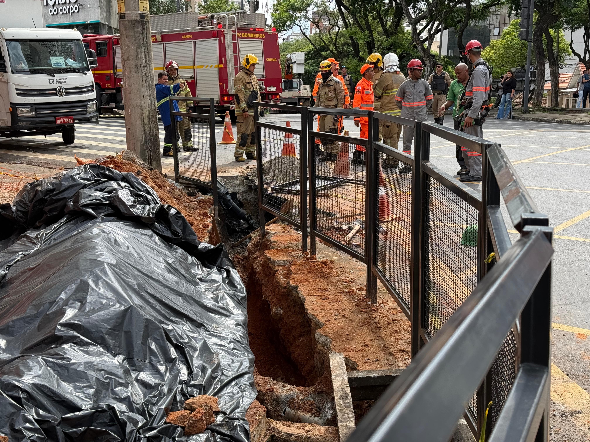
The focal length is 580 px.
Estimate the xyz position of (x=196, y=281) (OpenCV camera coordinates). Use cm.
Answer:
(-76, 47, 448)

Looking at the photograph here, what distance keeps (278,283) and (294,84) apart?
2218 centimetres

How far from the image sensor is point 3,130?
1295 cm

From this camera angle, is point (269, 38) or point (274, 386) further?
point (269, 38)

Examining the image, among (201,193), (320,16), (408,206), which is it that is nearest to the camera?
(408,206)

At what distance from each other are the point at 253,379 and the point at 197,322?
55 cm

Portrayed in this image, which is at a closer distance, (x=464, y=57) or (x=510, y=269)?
(x=510, y=269)

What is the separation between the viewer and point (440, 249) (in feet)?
9.71

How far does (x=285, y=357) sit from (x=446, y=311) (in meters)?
2.66

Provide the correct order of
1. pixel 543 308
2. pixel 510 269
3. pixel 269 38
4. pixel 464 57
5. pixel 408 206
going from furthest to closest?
pixel 464 57, pixel 269 38, pixel 408 206, pixel 543 308, pixel 510 269

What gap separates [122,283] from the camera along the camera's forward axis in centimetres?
351

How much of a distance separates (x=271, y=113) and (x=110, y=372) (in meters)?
22.2

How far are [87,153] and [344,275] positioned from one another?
29.4 ft

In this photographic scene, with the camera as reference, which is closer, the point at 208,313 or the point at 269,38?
the point at 208,313

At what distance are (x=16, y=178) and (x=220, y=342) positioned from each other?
6.88 m

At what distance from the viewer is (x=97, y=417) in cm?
253

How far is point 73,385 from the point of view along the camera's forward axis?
2.64 metres

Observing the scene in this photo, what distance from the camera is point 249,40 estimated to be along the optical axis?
2078 centimetres

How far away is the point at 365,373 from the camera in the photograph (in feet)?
11.4

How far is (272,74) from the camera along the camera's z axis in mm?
21828

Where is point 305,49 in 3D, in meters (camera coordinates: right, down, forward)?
(0.85, -13.43, 45.59)

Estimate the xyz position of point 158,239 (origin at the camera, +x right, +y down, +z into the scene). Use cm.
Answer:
(-111, 15, 473)

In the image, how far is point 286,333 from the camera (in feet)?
16.7
